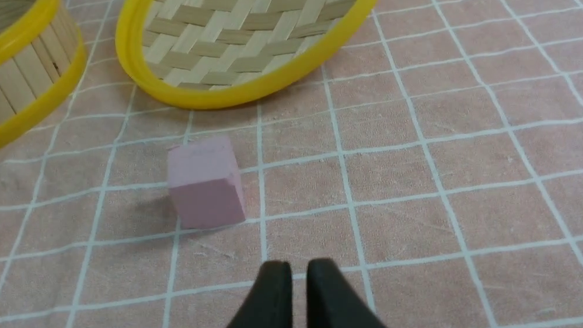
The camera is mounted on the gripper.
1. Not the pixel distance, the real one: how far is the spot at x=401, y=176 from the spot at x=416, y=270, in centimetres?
6.2 centimetres
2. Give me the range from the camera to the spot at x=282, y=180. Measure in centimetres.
30.6 centimetres
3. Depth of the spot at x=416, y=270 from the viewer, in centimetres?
25.0 centimetres
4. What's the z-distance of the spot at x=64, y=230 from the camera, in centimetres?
30.4 centimetres
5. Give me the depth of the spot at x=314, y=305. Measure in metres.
0.105 metres
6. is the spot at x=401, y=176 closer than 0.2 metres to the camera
no
